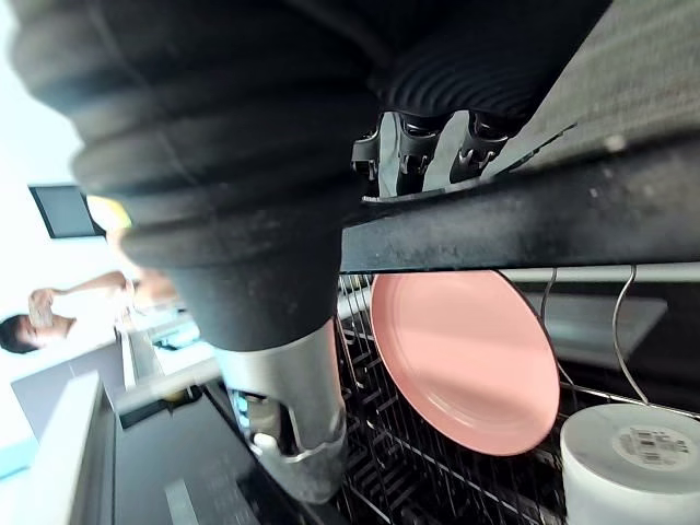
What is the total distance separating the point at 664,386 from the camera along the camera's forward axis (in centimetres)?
15.9

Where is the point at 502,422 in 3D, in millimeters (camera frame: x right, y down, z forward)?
(143, 131, 295)

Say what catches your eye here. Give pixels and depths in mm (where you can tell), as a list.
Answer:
- white cup (630,465)
- black bar (492,234): 94 mm
- pink plate (465,354): 334 mm

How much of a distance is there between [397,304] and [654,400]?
9.55 inches

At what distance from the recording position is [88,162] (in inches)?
2.01

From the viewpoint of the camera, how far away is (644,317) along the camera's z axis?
166 mm

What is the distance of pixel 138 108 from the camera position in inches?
1.71

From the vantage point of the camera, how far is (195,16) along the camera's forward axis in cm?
4.0

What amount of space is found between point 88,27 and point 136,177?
0.018m

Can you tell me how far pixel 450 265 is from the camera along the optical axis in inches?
4.20

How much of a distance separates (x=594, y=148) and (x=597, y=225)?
0.018m

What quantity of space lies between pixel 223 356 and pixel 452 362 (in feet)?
1.057

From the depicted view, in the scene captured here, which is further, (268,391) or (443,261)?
(443,261)

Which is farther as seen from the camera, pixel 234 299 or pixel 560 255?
pixel 560 255

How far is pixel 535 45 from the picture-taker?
0.227 ft

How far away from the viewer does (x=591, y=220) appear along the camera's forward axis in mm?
78

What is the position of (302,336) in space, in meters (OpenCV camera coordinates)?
(-0.008, 0.012, 0.066)

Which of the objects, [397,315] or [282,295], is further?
[397,315]
